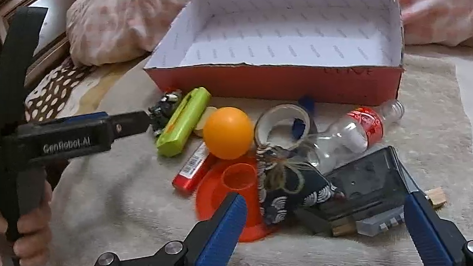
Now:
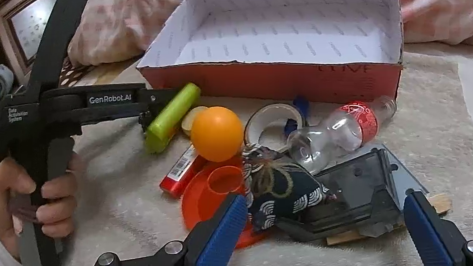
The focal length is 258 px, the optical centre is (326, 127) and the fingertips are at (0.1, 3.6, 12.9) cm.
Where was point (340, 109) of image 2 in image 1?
[348, 115]
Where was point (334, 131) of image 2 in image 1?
[343, 136]
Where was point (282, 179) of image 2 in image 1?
[294, 177]
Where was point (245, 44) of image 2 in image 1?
[251, 46]
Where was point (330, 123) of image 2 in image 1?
[339, 128]
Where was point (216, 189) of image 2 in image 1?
[230, 184]
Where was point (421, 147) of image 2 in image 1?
[421, 145]
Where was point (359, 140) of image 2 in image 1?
[366, 142]
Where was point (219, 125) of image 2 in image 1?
[231, 125]
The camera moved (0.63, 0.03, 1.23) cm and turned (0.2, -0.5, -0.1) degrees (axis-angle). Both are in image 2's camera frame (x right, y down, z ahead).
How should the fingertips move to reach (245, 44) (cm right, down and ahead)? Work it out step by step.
In image 1: (251, 46)
Lens distortion: small
Corrected for the turn = (251, 46) rotated by (-0.2, 0.5, 0.1) degrees = (254, 47)
Parallax in x = 254 − 245 = 9 px, too small to triangulate
Depth ≈ 29.2 cm
Right of the camera ≈ -9.8 cm
Down from the camera ≈ -10.1 cm
Offset = (right, down, depth) − fingertips = (-9.8, -10.1, 29.2) − (0.1, 3.6, 12.9) = (-9.9, -13.7, 16.3) cm
Between the fingers? no
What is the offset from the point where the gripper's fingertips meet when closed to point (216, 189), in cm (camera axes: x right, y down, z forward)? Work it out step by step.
In image 1: (230, 184)
Lens distortion: too large to triangulate
Depth ≈ 15.8 cm
Right of the camera ≈ -7.4 cm
Down from the camera ≈ 4.1 cm
Offset = (right, down, depth) − fingertips = (-7.4, 4.1, 15.8) − (0.1, 3.6, 12.9) = (-7.5, 0.5, 2.9) cm
Between the fingers? no
